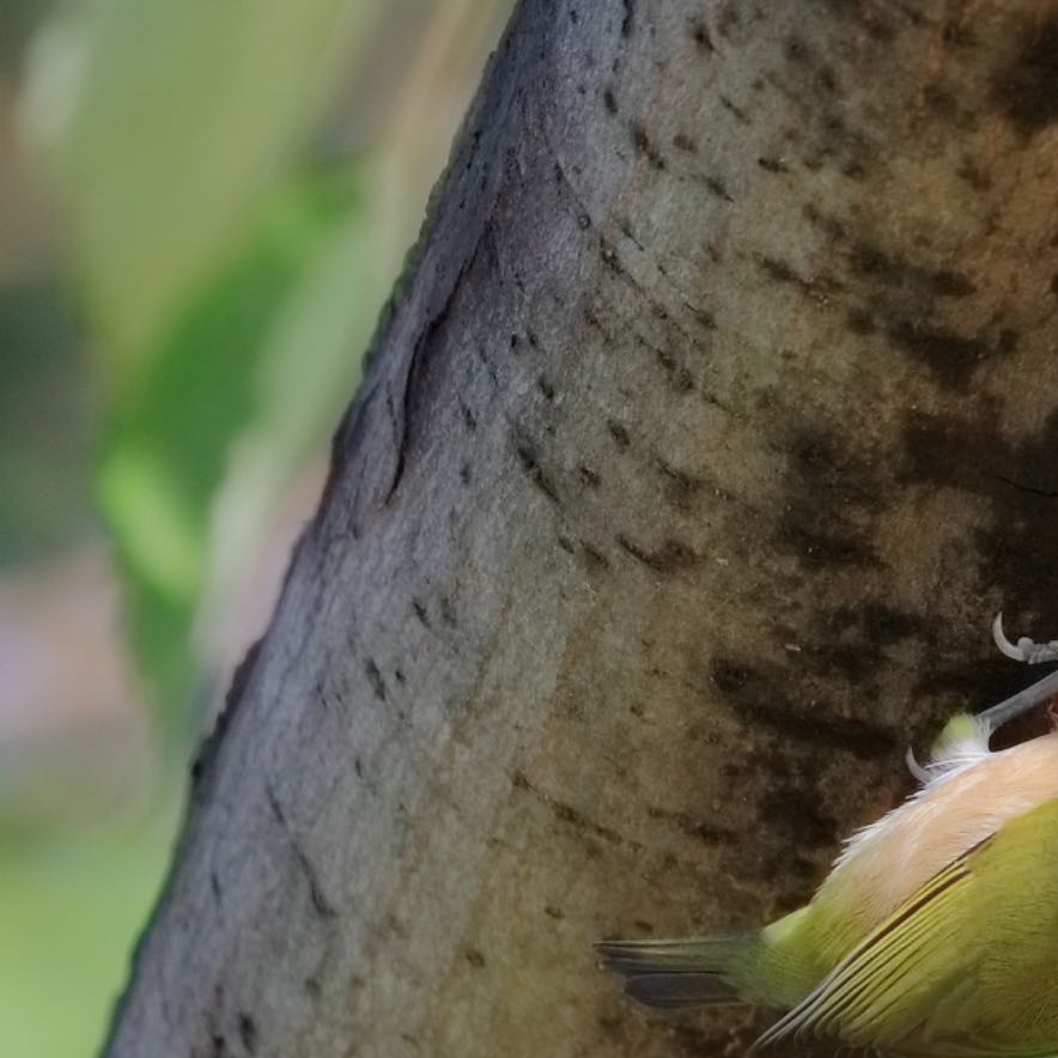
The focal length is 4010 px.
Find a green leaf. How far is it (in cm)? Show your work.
Location: (229, 414)
Opposite edges: (131, 650), (336, 175)
Apparent span = √((336 − 131)² + (650 − 175)²) = 517 px
Physical span ≈ 7.3 cm
Distance = focal length × physical span / apparent span = 4010 × 7.3 / 517 = 56.6 cm
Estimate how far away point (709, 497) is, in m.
0.410
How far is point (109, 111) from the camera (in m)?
0.550
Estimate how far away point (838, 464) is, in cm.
40.7
